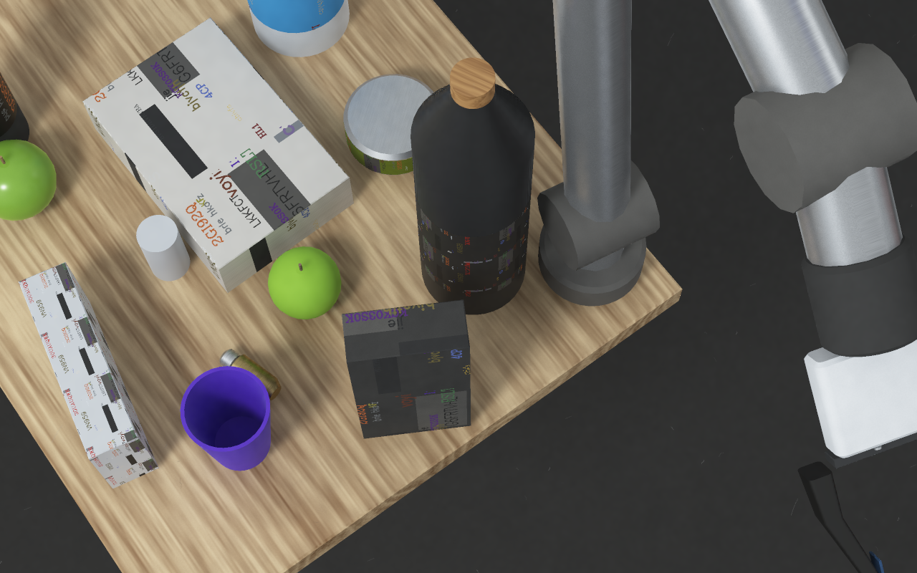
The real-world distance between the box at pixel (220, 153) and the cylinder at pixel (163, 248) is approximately 0.1 meters.
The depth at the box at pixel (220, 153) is 1.3 meters.
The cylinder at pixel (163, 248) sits 1.2 meters from the camera.
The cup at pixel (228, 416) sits 1.2 meters from the camera.
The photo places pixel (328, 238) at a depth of 1.3 meters.
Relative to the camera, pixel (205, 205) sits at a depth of 1.3 meters.
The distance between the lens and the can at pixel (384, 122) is 1.3 meters.
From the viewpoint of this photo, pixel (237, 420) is 1.2 meters away.
